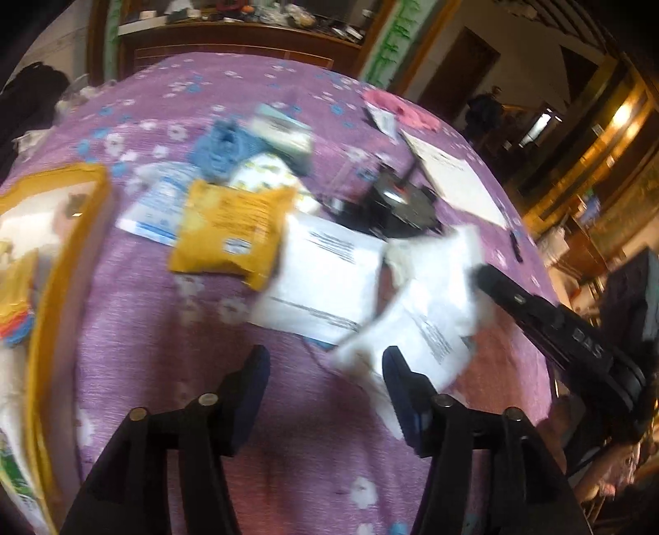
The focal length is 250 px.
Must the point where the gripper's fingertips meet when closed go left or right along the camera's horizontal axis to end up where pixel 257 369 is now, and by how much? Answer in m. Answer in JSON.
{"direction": "left", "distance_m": 0.028}

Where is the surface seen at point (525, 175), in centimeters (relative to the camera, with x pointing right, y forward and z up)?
(168.3, 148.4, 90.9)

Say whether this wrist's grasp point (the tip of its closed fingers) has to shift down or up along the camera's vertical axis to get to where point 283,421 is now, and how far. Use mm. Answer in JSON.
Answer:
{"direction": "down", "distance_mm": 41}

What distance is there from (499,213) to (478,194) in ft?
0.179

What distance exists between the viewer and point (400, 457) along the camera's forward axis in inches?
5.09

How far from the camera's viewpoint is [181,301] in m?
0.136

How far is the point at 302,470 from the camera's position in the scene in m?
0.110

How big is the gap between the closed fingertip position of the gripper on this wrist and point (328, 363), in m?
0.022

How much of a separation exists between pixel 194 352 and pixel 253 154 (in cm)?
14.7

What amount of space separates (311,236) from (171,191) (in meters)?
0.102

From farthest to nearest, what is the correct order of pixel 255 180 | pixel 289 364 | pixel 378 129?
pixel 378 129 → pixel 255 180 → pixel 289 364

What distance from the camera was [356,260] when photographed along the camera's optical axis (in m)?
0.158

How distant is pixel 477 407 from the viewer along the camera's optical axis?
16.4 centimetres

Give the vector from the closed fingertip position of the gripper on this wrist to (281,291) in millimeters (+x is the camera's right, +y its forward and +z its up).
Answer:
(-24, 7, 30)

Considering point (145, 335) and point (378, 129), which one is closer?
point (145, 335)

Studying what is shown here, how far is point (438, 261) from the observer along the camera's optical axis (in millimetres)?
158

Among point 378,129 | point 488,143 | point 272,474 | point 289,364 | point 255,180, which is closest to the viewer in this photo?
point 272,474

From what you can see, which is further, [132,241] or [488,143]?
[488,143]

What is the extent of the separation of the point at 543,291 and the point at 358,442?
1.332 ft

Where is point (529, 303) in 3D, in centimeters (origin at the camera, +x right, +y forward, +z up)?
(12.7, 11.9, -1.2)

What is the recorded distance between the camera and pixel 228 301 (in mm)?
147

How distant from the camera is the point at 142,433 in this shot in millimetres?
53

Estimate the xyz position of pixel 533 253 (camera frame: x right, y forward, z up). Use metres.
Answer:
(0.403, 0.363, 0.058)

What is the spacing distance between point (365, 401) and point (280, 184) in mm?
155

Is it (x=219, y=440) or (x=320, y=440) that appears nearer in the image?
(x=219, y=440)

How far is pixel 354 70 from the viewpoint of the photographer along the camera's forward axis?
2.820ft

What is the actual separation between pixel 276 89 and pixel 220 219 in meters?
0.369
